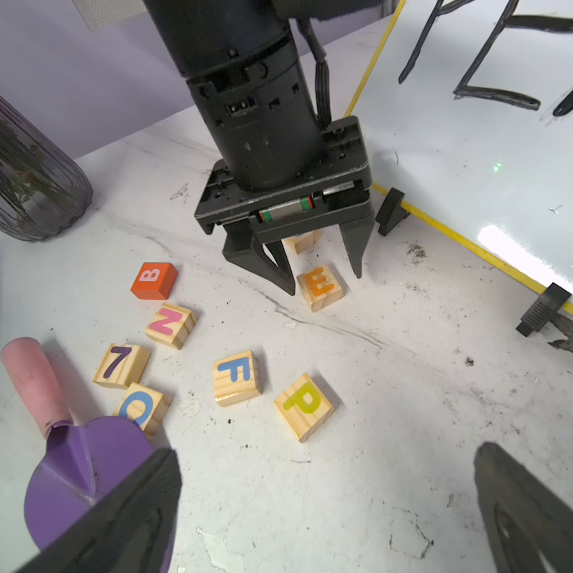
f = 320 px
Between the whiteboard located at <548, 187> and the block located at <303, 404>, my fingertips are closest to the block.
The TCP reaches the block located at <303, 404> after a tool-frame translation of 1.3 cm left, 7.9 cm down and 9.6 cm forward.
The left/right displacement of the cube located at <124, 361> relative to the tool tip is 15.6 cm left.
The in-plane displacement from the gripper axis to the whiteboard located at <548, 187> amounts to 15.7 cm right and 4.1 cm up.
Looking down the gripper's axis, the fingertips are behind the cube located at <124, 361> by 13.5 cm.
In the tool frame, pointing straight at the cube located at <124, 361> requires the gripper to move down.
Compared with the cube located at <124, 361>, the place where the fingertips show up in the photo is lower.
